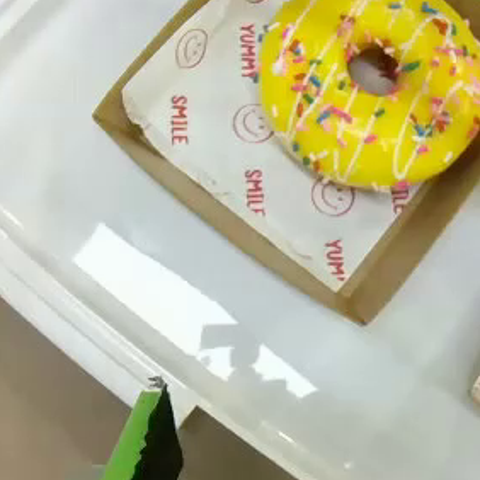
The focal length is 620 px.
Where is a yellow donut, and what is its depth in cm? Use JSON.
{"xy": [356, 137], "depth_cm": 22.5}
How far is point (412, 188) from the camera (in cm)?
25.5
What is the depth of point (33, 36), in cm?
24.8
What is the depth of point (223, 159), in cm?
25.3
